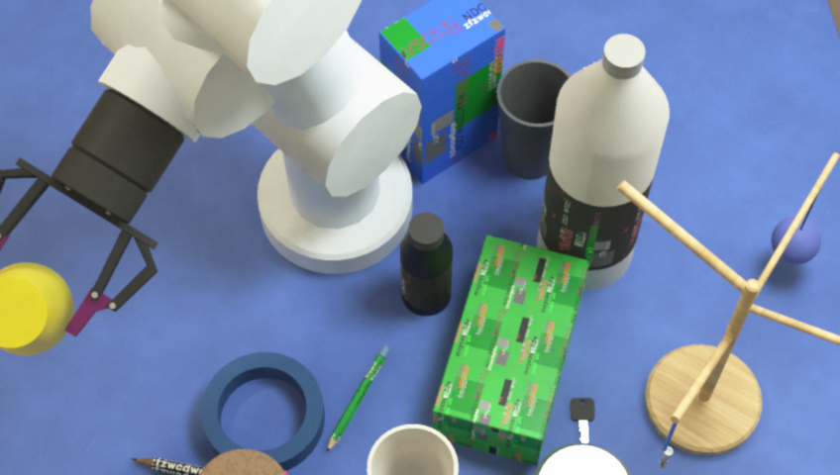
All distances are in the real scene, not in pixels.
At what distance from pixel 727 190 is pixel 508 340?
288mm

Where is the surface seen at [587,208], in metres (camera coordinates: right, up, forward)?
(0.137, 0.024, 1.213)

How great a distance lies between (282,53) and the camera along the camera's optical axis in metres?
1.001

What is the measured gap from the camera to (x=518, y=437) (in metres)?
1.219

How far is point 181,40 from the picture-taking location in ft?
3.430

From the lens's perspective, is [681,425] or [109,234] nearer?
[681,425]

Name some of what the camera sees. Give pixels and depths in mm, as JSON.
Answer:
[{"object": "bottle", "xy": [426, 265], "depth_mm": 1249}, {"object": "box", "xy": [510, 349], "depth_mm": 1247}]

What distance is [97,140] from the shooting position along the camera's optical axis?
1.064 meters

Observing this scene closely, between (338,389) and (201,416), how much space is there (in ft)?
0.399

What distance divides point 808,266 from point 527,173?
0.888 ft

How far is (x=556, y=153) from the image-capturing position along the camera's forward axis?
46.87 inches

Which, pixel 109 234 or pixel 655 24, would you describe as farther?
pixel 655 24

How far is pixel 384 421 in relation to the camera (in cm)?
128.4

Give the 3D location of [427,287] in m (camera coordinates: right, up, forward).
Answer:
(0.006, -0.043, 1.279)

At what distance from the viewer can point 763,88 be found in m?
1.445

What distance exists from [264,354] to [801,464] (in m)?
0.470

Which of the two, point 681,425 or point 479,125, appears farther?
point 479,125

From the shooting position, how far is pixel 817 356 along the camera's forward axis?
51.62 inches
